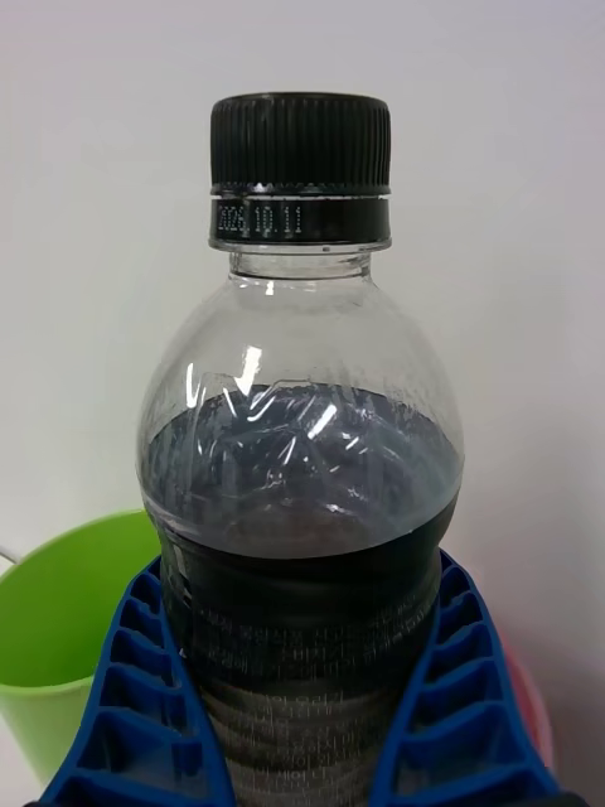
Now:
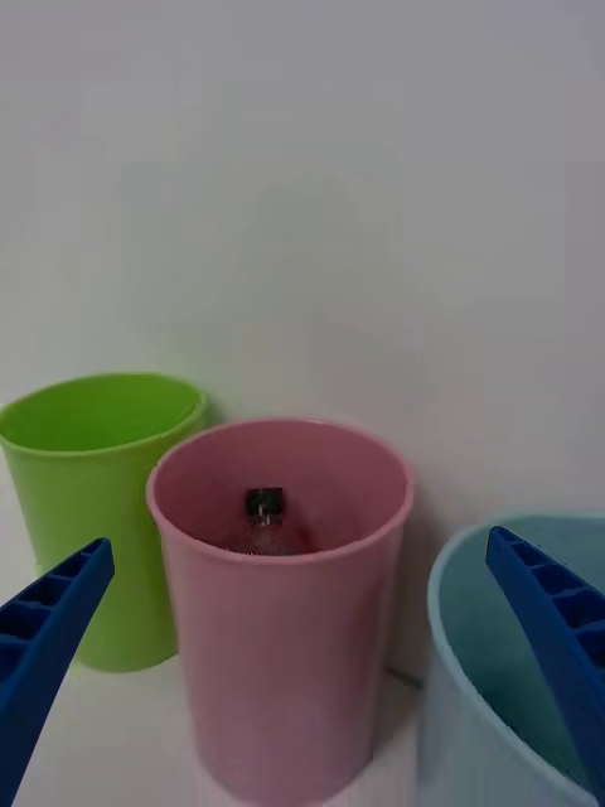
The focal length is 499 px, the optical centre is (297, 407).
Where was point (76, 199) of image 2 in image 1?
[38, 315]
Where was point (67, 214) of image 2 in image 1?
[32, 332]
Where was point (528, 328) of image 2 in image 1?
out of view
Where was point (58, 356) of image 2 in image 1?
[52, 480]
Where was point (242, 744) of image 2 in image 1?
out of view
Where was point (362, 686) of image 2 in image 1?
out of view
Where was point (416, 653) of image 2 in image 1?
out of view
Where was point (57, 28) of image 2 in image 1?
out of view
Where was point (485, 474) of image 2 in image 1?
out of view
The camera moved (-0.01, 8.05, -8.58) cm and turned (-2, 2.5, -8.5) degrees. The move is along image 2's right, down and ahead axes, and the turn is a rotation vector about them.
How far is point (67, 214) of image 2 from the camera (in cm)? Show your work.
Same point in image 1: (32, 332)
Lens distortion: small
Corrected for the turn = (32, 332) rotated by (2, -2.5, 8.5) degrees = (17, 271)
Shift in y = 271 − 214 = 57 px
Pixels from centre = 271 − 407 = -136 px
Depth = (focal length × move down − pixels from centre × move ahead) ÷ shift = (499 × 8.05 − (-136) × (-8.58)) ÷ 57 = (4016.95 − 1166.88) ÷ 57 = 2850.07 ÷ 57 = 50.0 cm
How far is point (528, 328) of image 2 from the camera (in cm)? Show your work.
Same point in image 1: out of view, so can't triangulate
Depth ≈ 28.0 cm
